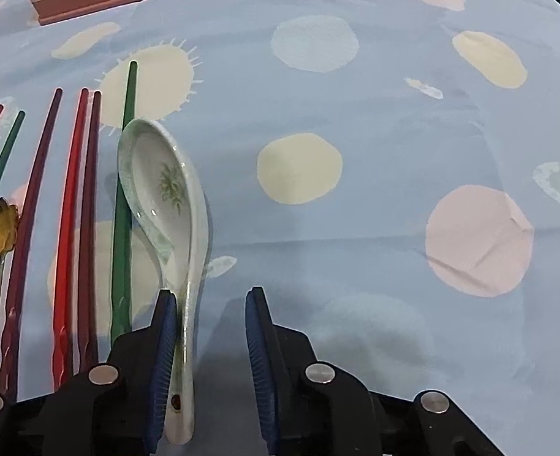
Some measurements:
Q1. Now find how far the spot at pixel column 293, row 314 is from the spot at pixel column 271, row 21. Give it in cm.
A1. approximately 16.7cm

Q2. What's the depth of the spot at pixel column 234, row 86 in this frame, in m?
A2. approximately 0.179m

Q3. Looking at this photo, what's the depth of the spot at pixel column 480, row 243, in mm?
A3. approximately 132mm

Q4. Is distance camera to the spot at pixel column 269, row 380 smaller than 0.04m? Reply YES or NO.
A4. NO

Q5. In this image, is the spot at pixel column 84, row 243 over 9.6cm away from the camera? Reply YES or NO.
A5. YES

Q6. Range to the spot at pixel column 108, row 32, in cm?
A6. approximately 22.0cm

